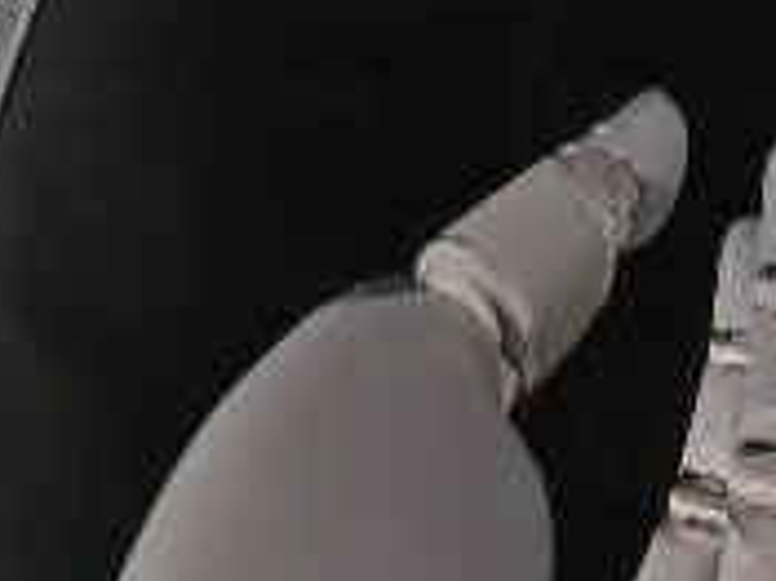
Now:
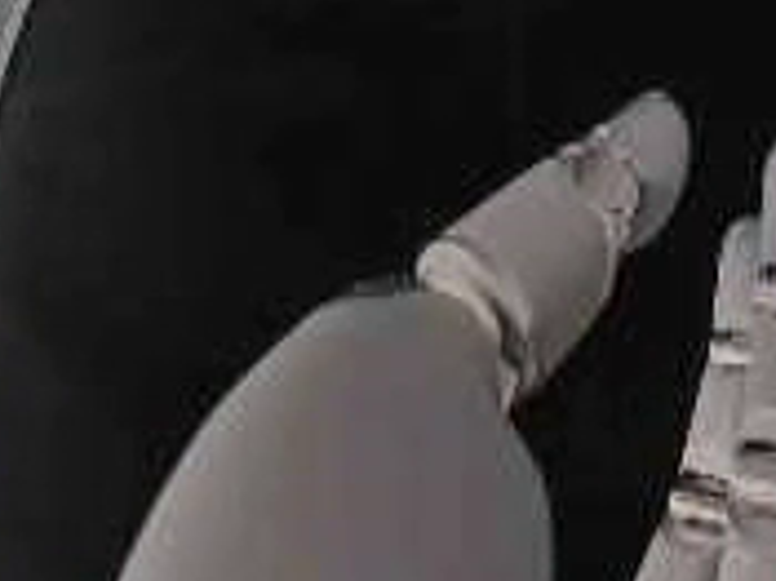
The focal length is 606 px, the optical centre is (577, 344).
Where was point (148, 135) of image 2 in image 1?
[153, 141]
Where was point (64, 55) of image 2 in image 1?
[70, 56]
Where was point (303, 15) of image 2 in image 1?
[311, 28]
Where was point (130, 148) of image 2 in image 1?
[134, 153]
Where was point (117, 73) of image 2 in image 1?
[123, 77]
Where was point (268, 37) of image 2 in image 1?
[275, 48]
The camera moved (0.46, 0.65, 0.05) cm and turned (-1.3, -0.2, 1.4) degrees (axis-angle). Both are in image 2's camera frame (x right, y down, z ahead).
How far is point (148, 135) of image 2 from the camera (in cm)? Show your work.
Same point in image 1: (153, 141)
Lens distortion: too large to triangulate
Depth by eye ≈ 84.9 cm
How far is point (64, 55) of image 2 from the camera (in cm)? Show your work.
Same point in image 1: (70, 56)
Lens distortion: too large to triangulate
Depth by eye ≈ 98.9 cm
